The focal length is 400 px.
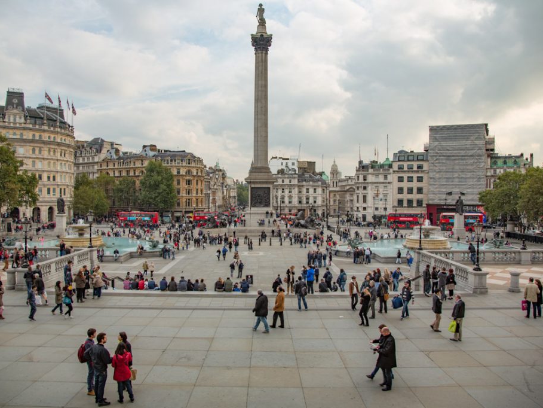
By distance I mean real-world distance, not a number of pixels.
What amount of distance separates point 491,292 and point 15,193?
56085 mm

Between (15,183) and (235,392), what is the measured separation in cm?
5548

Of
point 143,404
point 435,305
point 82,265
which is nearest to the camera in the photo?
point 143,404

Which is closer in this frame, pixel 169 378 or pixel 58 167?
pixel 169 378

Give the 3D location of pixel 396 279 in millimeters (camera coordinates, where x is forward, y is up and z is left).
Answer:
(19973, -3757, -6247)

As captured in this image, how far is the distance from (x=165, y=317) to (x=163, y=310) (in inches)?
41.7

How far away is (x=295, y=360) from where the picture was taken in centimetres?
1057

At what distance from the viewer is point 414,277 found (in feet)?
72.3

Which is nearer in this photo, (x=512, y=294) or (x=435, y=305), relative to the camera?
(x=435, y=305)

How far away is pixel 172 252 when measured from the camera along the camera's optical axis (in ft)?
114

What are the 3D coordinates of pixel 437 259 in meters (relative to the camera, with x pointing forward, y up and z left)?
(21.85, -3.03, -9.08)

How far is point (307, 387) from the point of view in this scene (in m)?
9.07

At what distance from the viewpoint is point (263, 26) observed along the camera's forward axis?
6543 cm

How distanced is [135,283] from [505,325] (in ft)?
52.7

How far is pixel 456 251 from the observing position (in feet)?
85.6

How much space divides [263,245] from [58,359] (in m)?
34.8

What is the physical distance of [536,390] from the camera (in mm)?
8920

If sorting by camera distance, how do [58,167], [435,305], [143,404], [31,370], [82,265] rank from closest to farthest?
1. [143,404]
2. [31,370]
3. [435,305]
4. [82,265]
5. [58,167]

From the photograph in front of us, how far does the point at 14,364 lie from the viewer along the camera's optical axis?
10.1m

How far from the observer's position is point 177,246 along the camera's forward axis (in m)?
39.6

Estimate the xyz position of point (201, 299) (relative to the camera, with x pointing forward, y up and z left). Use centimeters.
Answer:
(1704, -410, 303)

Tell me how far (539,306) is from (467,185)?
7130cm

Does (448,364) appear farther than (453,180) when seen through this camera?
No
